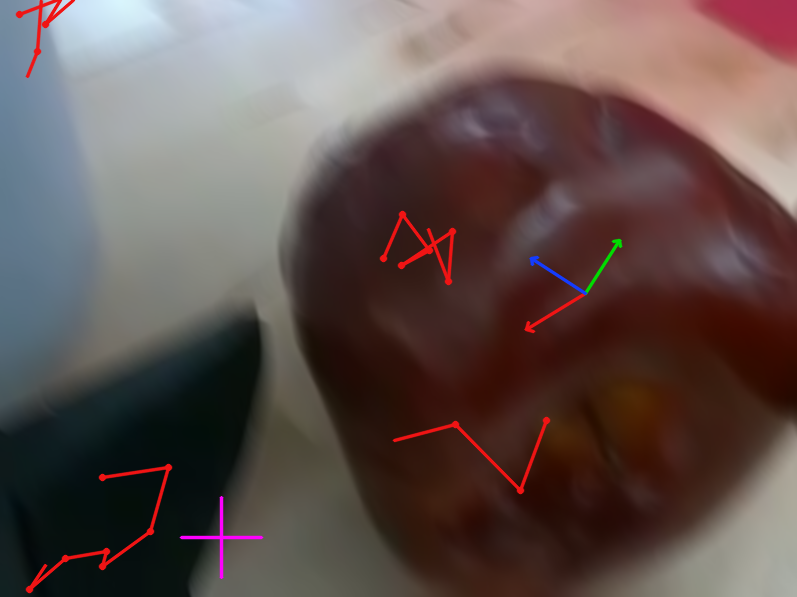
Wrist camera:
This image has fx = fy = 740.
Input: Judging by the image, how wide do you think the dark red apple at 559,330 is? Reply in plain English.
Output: Edge to edge, the dark red apple at 559,330 spans 6.8 centimeters.
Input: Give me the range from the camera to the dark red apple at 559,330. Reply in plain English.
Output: The distance from the camera to the dark red apple at 559,330 comes out to 8.2 centimeters.
